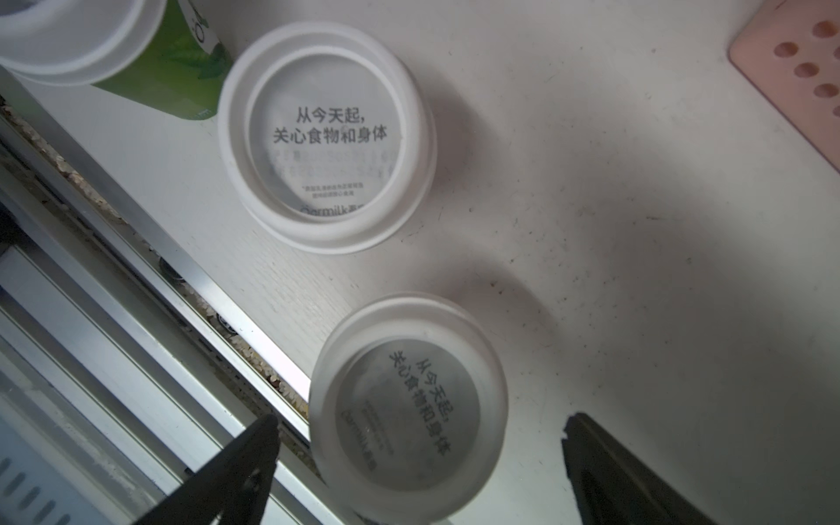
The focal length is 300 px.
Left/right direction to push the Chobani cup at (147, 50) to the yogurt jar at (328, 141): right.
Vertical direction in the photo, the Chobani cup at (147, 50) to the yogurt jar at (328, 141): down.
